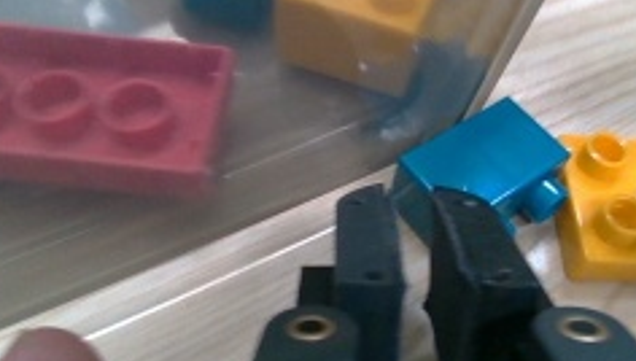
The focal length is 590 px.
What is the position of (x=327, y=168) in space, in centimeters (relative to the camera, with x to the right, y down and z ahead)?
(0.2, -0.3, 12.8)

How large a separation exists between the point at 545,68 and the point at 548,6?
0.03 m

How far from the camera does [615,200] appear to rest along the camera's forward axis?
0.11 metres

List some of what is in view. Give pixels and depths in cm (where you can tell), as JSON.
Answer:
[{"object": "dark teal brick", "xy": [481, 157], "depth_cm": 10.9}, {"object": "flat red brick", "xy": [41, 111]}]

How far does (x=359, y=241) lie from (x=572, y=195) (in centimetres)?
6.6

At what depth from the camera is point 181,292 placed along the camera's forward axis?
0.11 m

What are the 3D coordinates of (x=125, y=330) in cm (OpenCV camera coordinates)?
(-3.5, 2.8, 11.0)

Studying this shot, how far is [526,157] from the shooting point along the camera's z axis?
0.359ft

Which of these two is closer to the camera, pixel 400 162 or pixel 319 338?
pixel 319 338

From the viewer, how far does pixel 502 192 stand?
0.342ft

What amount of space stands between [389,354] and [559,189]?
68 millimetres

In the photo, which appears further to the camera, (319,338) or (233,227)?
(233,227)

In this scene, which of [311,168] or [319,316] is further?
[311,168]

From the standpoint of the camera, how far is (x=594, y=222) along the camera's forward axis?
0.379 ft

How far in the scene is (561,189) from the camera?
0.12 metres

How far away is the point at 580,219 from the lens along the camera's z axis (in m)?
0.12

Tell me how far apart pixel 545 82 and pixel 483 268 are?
101mm

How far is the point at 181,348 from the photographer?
0.11 meters
